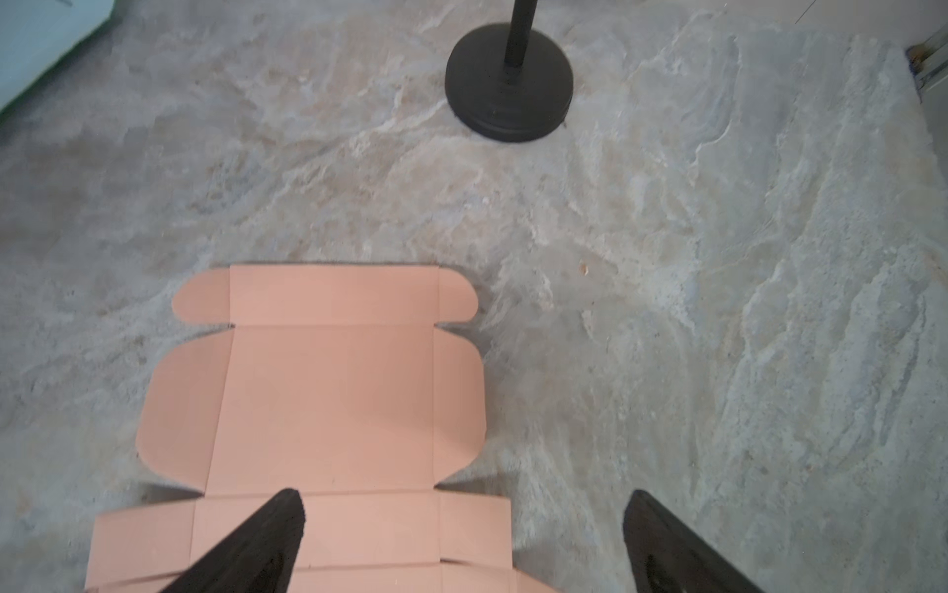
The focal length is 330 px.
Should the TCP slide left or right to align with the black round-based stand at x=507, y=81?
right
Where does the box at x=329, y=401 sit laterally compared with the fingertips? No need to be exact.
0.08 meters to the left
Along the gripper's pointing direction, how far is the fingertip plane from the black round-based stand? No need to be exact.
0.28 meters
how far forward along the gripper's pointing direction is the box relative to the finger tips
No need to be exact.
0.12 meters
in gripper-cam coordinates, is the black round-based stand an up move or a down move?
up
